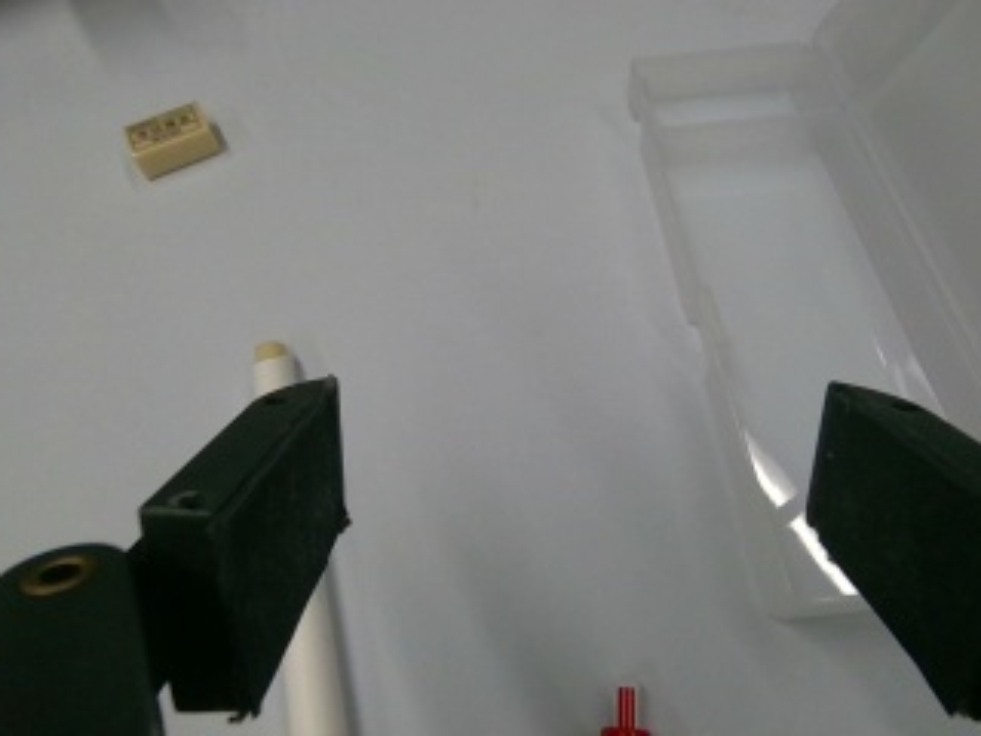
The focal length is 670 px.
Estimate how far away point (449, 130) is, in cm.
27.8
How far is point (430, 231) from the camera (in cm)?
24.9
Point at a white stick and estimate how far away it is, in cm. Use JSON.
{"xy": [311, 673], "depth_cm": 17.1}
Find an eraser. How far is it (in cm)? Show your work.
Pixel: (170, 139)
Opposite edges: (134, 154), (209, 126)
Size in the image = sqrt((209 - 134)**2 + (154 - 126)**2) = 80 px
True size ~ 3.1 cm
Distance from the camera = focal length * true size / size in the image = 670 * 3.1 / 80 = 26.0 cm
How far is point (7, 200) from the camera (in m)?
0.274
